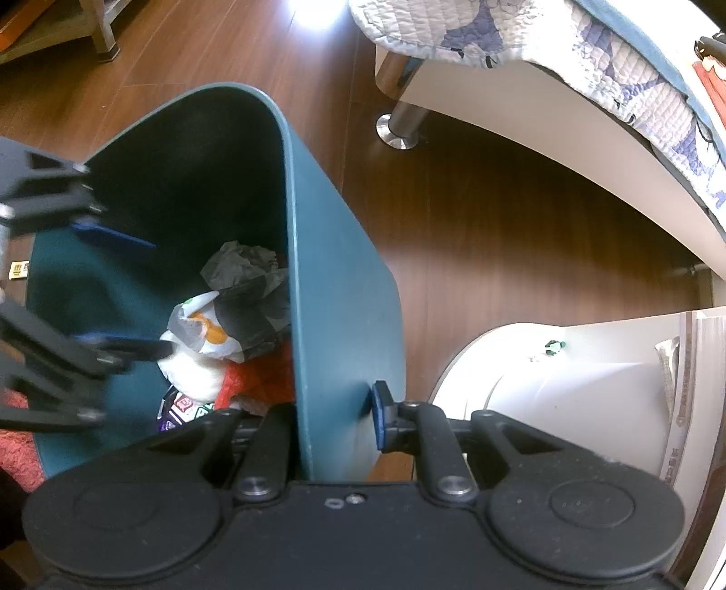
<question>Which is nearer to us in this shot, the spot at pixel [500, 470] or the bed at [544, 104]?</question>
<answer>the spot at pixel [500, 470]</answer>
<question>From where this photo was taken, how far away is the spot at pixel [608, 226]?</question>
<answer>0.650 meters</answer>
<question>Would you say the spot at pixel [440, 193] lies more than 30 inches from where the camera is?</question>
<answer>no</answer>
